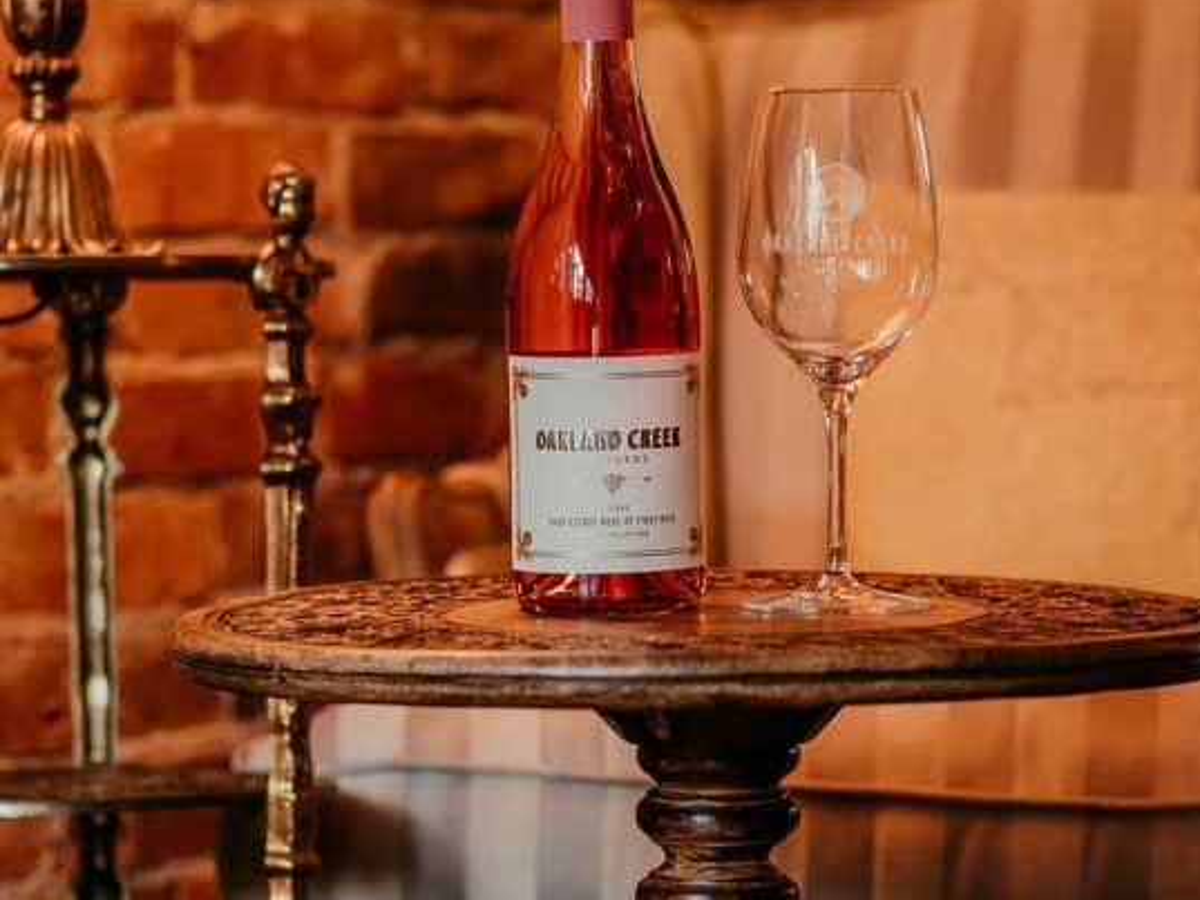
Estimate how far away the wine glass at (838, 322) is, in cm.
174.0
